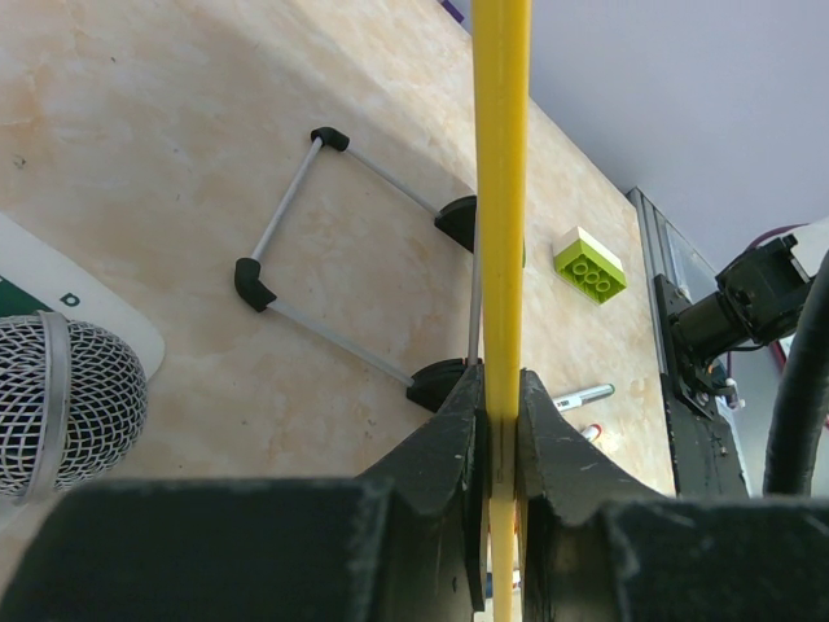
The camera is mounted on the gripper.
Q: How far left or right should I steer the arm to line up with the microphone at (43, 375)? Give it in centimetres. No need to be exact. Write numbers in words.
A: Left twelve centimetres
